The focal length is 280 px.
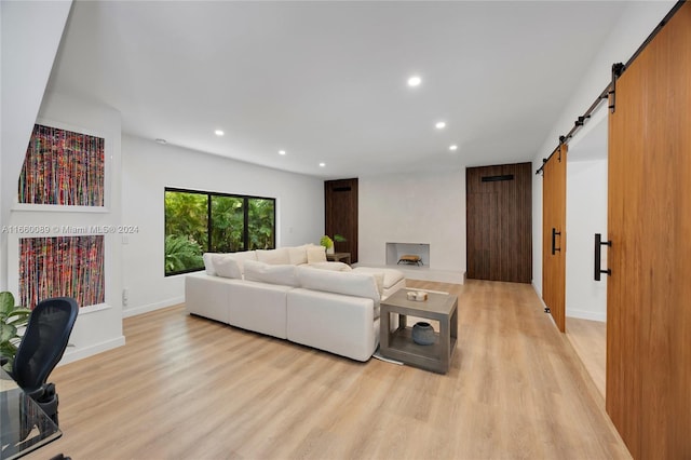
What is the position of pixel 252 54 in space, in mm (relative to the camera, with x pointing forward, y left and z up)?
(2072, 692, 1300)

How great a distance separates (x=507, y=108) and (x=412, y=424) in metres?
3.19

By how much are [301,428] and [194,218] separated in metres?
4.31

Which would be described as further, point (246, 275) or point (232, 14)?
point (246, 275)

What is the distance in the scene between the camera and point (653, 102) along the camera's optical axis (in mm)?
1301

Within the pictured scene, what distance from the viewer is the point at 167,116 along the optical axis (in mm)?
3260

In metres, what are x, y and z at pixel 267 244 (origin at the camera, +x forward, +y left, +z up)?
(6.59, 1.84, -0.34)

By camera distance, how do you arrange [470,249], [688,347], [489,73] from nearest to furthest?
[688,347] < [489,73] < [470,249]

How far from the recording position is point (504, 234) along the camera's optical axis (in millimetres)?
6125

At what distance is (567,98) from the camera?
284cm

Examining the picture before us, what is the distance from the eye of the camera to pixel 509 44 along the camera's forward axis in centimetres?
196

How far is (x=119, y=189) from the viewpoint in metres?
3.12

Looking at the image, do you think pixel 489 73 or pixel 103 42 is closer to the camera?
pixel 103 42

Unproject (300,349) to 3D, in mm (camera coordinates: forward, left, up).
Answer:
(2934, 470, -1252)

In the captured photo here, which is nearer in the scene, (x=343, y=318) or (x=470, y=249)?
(x=343, y=318)

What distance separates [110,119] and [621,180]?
4487 millimetres

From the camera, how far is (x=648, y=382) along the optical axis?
132cm

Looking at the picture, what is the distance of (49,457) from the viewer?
1569mm

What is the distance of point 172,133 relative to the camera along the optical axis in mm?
3883

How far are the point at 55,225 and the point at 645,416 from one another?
4.54 metres

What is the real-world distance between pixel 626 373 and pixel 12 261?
4.58 meters

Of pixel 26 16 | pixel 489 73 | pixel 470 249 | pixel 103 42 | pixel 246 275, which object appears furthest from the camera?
pixel 470 249

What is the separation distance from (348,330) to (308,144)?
3025 mm
